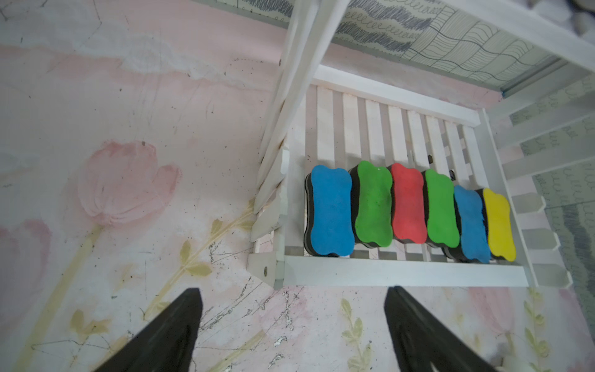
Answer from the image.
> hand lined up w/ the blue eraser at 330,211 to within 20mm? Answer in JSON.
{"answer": false}
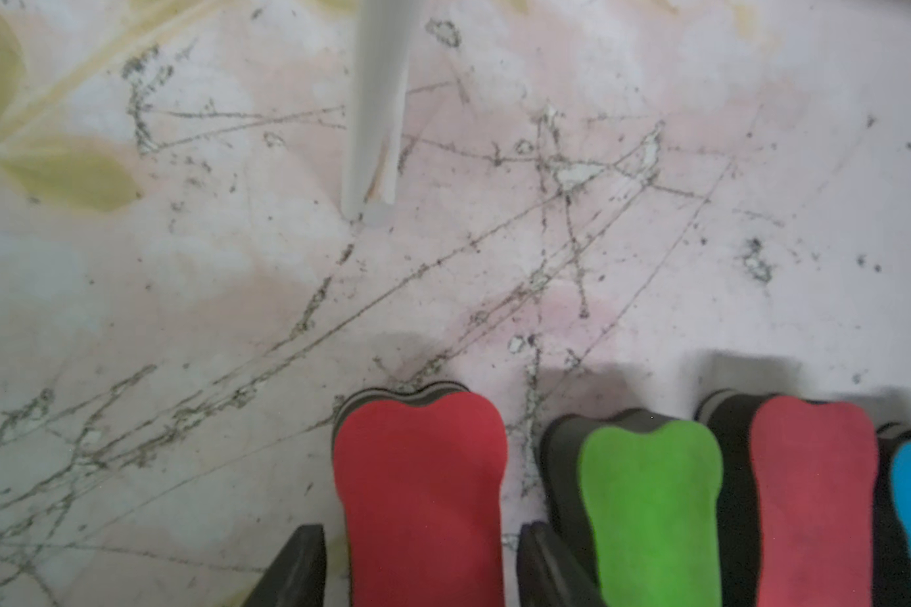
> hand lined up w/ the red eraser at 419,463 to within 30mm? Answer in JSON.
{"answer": true}
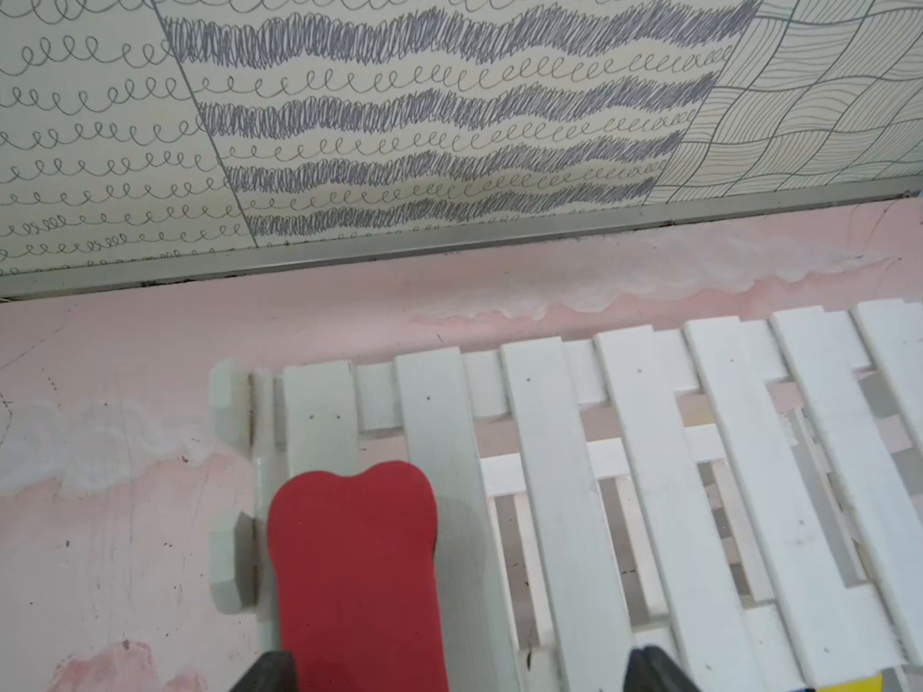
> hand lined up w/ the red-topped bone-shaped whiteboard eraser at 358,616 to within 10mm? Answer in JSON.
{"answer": false}
